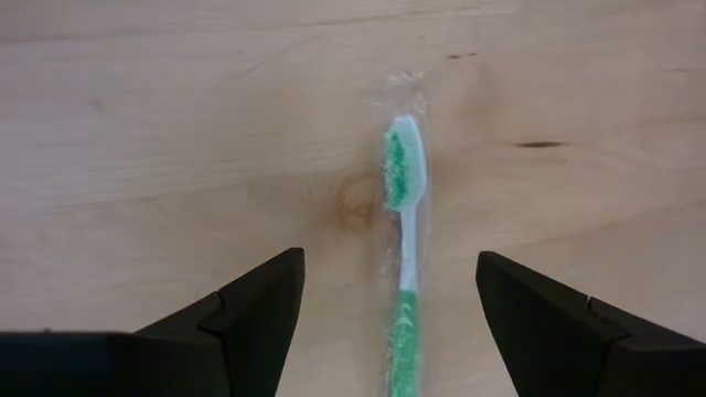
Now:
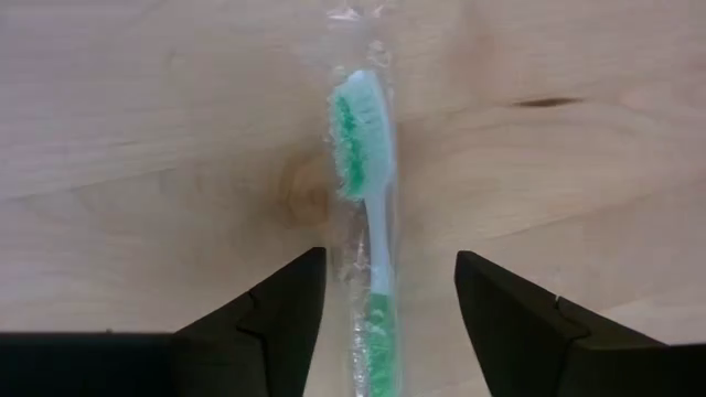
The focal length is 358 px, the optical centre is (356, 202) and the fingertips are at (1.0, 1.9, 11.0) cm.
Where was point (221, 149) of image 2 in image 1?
[295, 168]
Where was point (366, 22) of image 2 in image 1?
[413, 82]
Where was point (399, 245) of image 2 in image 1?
[429, 249]
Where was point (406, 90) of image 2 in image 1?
[434, 130]
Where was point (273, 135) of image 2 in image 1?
[336, 159]
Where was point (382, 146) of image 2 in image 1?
[419, 171]
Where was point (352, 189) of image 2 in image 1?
[394, 203]
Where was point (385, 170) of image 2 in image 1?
[419, 190]
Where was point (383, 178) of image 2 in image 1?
[417, 196]
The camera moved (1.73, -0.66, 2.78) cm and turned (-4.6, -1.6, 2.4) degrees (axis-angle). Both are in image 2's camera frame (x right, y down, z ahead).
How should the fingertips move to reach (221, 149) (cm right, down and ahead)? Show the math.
Match in image 1: (295, 168)
Lens distortion: small
Without the rotation = (295, 168) rotated by (4.6, 1.6, -2.4) degrees = (303, 141)
Disparity in x = 303 − 221 = 82 px
Pixels from centre = 303 − 356 = -53 px
Depth = (focal length × move right − pixels from centre × move ahead) ÷ disparity = (358 × 1.73 − (-53) × 2.78) ÷ 82 = (619.34 − (-147.34)) ÷ 82 = 766.68 ÷ 82 = 9.3 cm
Right of the camera = (x − centre x) × depth ÷ focal length = (221 − 356) × 9.3 ÷ 358 = -3.5 cm
Down from the camera = (y − centre y) × depth ÷ focal length = (149 − 202) × 9.3 ÷ 358 = -1.4 cm
Offset = (right, down, depth) − fingertips = (-3.5, -1.4, 9.3) − (1.0, 1.9, 11.0) = (-4.5, -3.3, -1.7) cm
Between the fingers? no
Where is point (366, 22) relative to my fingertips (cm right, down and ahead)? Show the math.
Match in image 1: (413, 82)
Lens distortion: small
Without the rotation = (413, 82) rotated by (4.6, 1.6, -2.4) degrees = (419, 46)
Disparity in x = 419 − 366 = 53 px
Pixels from centre = 419 − 356 = 63 px
Depth = (focal length × move right − pixels from centre × move ahead) ÷ disparity = (358 × 1.73 − 63 × 2.78) ÷ 53 = (619.34 − 175.14) ÷ 53 = 444.2 ÷ 53 = 8.4 cm
Right of the camera = (x − centre x) × depth ÷ focal length = (366 − 356) × 8.4 ÷ 358 = 0.2 cm
Down from the camera = (y − centre y) × depth ÷ focal length = (22 − 202) × 8.4 ÷ 358 = -4.2 cm
Offset = (right, down, depth) − fingertips = (0.2, -4.2, 8.4) − (1.0, 1.9, 11.0) = (-0.8, -6.1, -2.6) cm
Between the fingers? no
